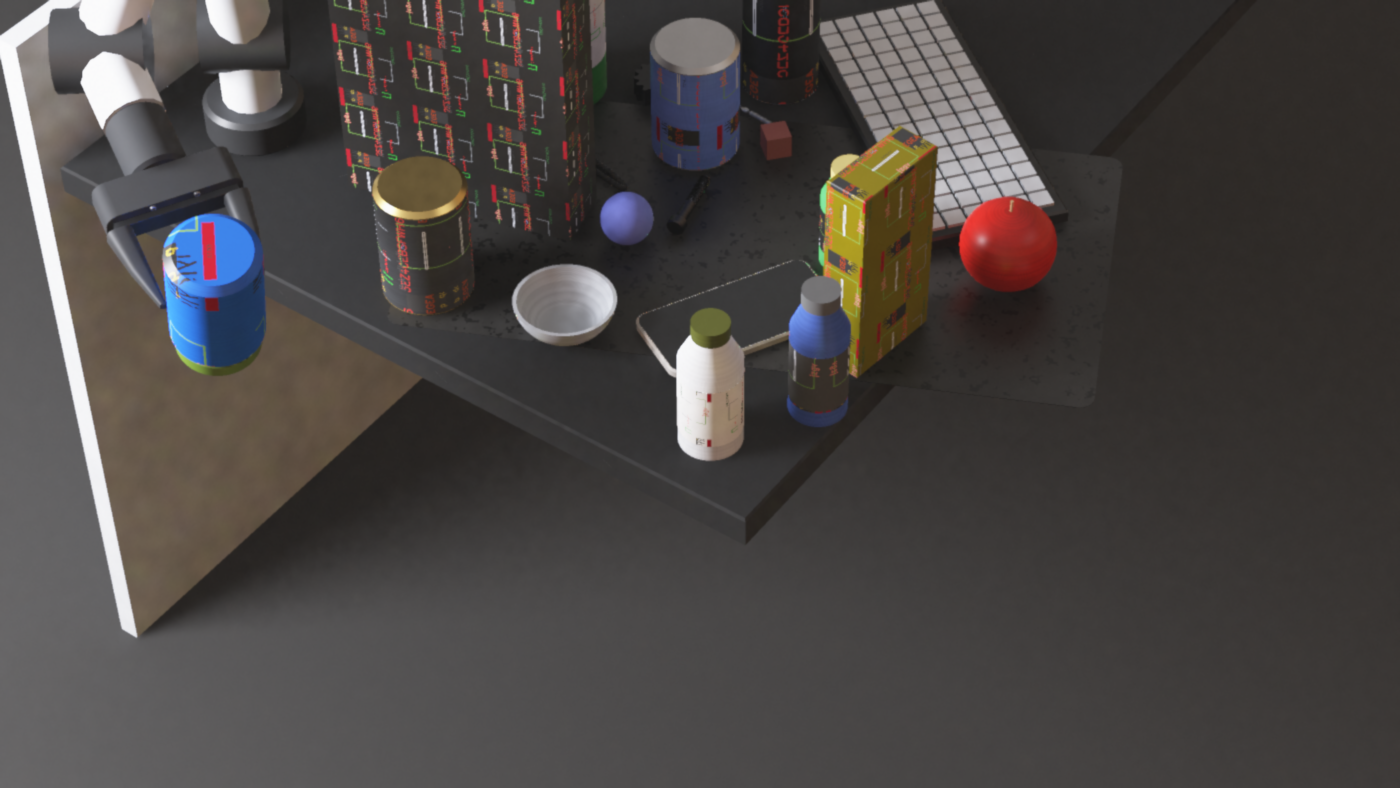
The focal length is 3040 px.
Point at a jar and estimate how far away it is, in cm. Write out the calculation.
Pixel: (215, 293)
Opposite edges: (166, 297), (264, 292)
Size in the image = sqrt((264 - 166)**2 + (297 - 292)**2) = 98 px
True size ~ 6.9 cm
Depth = focal length * true size / size in the image = 3040 * 6.9 / 98 = 214.0 cm
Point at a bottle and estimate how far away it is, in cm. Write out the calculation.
Pixel: (819, 355)
Opposite edges: (789, 350), (849, 352)
Size in the image = sqrt((849 - 789)**2 + (352 - 350)**2) = 60 px
True size ~ 4.5 cm
Depth = focal length * true size / size in the image = 3040 * 4.5 / 60 = 228.0 cm
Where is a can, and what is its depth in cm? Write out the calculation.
Pixel: (424, 235)
Opposite edges: (417, 157), (430, 314)
Size in the image = sqrt((430 - 417)**2 + (314 - 157)**2) = 158 px
True size ~ 12.5 cm
Depth = focal length * true size / size in the image = 3040 * 12.5 / 158 = 240.5 cm
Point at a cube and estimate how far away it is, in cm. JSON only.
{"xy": [775, 140], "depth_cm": 254.0}
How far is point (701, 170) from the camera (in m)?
2.54
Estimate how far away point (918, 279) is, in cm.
236.7
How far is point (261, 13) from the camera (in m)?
2.47
